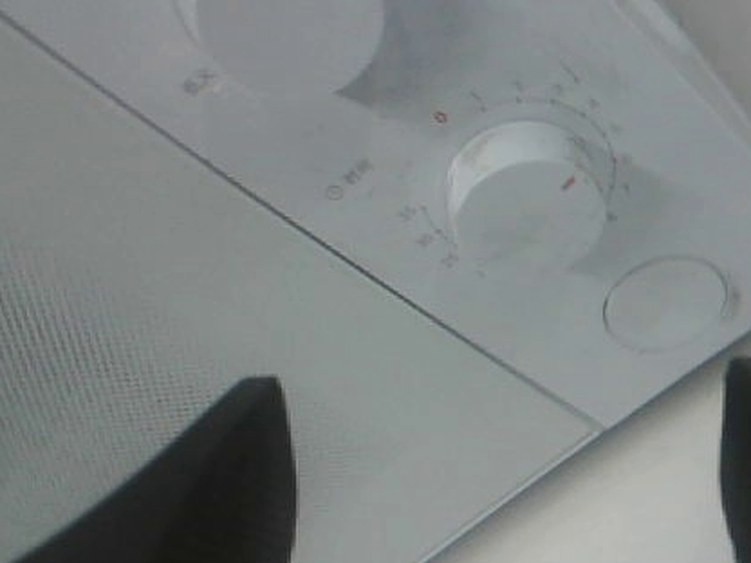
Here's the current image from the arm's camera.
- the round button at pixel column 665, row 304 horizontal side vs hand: right
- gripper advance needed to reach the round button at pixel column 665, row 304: 12.0cm
